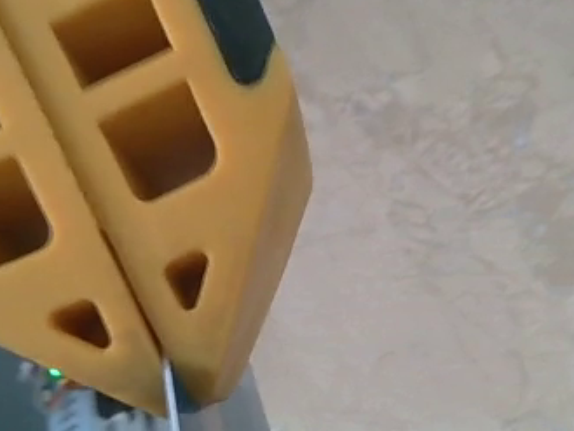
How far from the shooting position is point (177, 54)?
7.2 cm

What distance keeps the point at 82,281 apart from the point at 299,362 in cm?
33.3

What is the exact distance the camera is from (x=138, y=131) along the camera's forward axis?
0.251 feet

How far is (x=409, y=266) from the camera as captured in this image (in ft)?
1.283

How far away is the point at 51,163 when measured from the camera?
0.071 m

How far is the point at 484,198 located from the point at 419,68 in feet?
0.428

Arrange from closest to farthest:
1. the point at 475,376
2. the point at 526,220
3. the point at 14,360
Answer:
1. the point at 475,376
2. the point at 526,220
3. the point at 14,360

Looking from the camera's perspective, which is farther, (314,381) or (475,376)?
(314,381)

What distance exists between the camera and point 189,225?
7.3 cm

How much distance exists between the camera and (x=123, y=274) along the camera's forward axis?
2.92 inches

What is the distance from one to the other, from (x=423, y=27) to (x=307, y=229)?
0.176 metres

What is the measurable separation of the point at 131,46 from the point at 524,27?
0.417 metres

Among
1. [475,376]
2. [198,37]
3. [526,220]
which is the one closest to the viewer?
[198,37]

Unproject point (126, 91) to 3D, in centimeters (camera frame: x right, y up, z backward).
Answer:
(-1.7, 1.3, -7.2)

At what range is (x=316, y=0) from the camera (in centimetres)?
60.0

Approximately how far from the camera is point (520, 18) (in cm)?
45.2

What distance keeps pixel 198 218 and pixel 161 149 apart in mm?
12

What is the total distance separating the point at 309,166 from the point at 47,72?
0.106 ft

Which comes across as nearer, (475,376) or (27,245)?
(27,245)

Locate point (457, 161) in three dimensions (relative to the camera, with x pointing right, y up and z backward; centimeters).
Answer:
(10.3, 3.2, -41.4)

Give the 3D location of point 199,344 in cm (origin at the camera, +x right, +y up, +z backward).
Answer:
(-0.9, -1.4, -7.5)

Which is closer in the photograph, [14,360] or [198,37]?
[198,37]

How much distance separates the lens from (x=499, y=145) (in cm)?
40.3
